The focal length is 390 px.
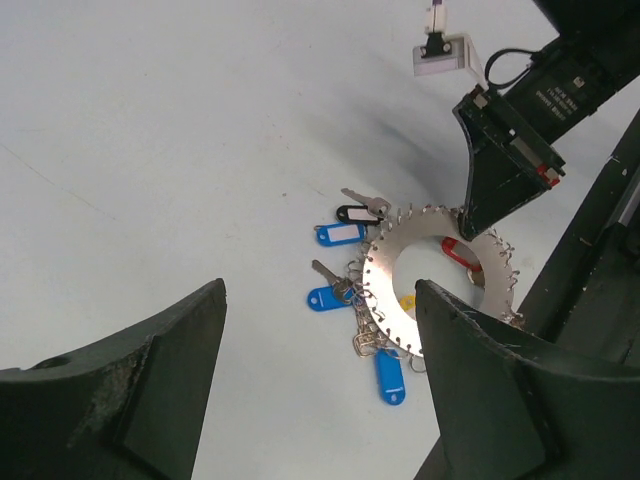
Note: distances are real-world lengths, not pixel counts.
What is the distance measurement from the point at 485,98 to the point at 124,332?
0.301 m

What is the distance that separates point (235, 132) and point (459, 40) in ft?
0.772

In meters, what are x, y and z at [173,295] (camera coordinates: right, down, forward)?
(-0.133, 0.046, 0.344)

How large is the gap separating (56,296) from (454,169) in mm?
408

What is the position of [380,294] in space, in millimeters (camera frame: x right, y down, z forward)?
(53, 47, 360)

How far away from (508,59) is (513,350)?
54.2 centimetres

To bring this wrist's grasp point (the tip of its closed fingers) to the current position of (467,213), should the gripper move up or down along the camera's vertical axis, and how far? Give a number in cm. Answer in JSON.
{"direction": "up", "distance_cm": 4.5}

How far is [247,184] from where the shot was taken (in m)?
0.396

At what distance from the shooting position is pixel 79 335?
32.3cm

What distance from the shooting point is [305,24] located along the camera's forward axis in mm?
496

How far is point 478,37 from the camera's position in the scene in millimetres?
520

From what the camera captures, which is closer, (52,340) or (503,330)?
(503,330)

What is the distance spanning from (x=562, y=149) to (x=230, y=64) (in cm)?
40.8

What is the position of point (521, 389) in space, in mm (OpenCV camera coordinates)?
(36, 27, 71)

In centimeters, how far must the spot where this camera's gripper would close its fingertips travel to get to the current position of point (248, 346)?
20.8

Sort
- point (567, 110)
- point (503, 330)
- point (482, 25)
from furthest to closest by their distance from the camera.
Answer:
point (482, 25), point (567, 110), point (503, 330)

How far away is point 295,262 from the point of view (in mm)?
369

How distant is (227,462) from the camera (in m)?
0.299

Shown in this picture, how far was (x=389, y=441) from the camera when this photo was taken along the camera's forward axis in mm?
318

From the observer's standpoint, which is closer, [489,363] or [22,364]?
[489,363]

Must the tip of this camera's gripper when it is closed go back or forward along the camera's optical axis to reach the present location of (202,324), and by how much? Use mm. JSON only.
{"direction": "back", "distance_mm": 29}

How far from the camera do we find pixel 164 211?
375 mm

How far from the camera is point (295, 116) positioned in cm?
43.7

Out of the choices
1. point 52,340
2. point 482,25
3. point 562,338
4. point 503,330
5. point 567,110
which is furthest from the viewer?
point 482,25

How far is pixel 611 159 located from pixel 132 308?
55.4 cm

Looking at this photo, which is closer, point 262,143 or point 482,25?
point 262,143

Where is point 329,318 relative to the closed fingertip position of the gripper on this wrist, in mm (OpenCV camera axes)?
(7, 50, 202)
